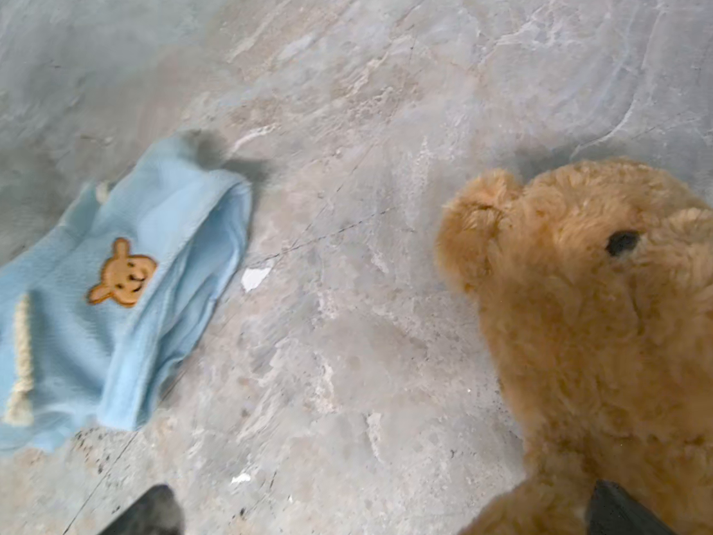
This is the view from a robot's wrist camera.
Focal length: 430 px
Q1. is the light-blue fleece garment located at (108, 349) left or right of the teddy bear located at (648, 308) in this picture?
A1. left

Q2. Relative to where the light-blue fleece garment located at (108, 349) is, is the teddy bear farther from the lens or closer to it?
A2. closer

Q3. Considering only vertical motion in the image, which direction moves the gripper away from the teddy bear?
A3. down

